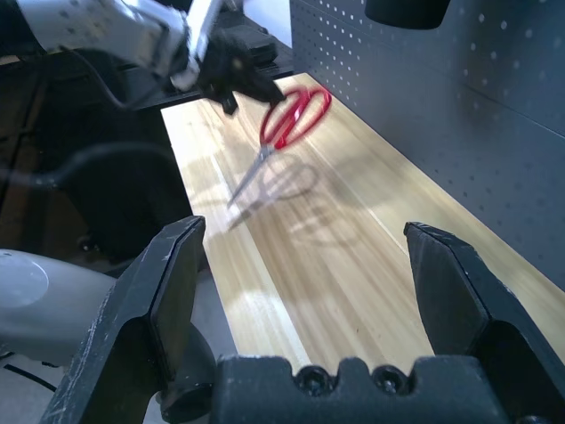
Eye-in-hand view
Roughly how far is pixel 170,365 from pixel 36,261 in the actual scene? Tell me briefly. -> Estimated: 317 mm.
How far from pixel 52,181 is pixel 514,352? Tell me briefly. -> Approximately 1007 mm.
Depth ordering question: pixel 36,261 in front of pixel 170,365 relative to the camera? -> no
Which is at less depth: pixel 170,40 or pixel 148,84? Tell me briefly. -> I'd say pixel 170,40.
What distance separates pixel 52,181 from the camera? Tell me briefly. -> Approximately 863 mm.
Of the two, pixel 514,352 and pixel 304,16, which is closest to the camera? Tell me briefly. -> Pixel 514,352, it seems.
